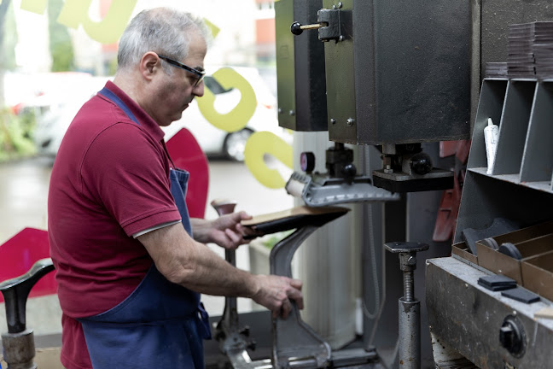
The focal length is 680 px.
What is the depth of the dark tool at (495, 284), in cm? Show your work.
Edges: (477, 282), (516, 283)
Actual span across the view ≈ 8.7 cm
Span in the image = √((516 - 477)² + (283 - 282)²) = 39 px
Distance from the camera = focal length × actual span / span in the image = 680 × 8.7 / 39 = 151.7 cm
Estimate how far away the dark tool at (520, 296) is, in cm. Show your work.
Edges: (506, 290), (539, 301)
Actual span across the view ≈ 7.4 cm
Span in the image = √((539 - 506)² + (301 - 290)²) = 35 px
Distance from the camera = focal length × actual span / span in the image = 680 × 7.4 / 35 = 143.8 cm
